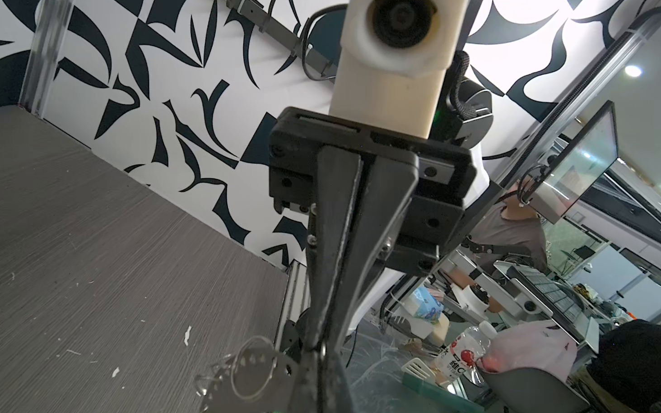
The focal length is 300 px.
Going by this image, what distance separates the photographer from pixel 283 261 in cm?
85.6

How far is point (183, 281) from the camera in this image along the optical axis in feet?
1.87

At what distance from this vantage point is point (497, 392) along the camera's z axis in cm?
130.4

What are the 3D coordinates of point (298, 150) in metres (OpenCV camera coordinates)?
(-0.016, -0.026, 0.146)

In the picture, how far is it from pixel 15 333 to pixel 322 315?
47.7 centimetres

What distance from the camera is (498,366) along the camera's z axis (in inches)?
50.44

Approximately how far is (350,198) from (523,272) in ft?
2.02

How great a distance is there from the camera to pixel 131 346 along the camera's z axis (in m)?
0.43

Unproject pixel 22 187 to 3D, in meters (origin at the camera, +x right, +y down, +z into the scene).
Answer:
(-0.541, -0.031, 0.507)

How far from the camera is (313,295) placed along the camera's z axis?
0.11 metres

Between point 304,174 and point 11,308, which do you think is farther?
point 11,308

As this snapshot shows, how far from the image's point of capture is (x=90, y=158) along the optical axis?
65.9 centimetres

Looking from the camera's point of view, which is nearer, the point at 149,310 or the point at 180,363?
the point at 180,363

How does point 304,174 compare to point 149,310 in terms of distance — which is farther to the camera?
point 149,310

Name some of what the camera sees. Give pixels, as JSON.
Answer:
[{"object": "small silver ring", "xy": [253, 368]}]

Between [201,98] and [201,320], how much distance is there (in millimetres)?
463

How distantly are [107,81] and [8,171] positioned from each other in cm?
27.9

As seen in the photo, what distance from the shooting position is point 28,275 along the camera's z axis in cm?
41.4
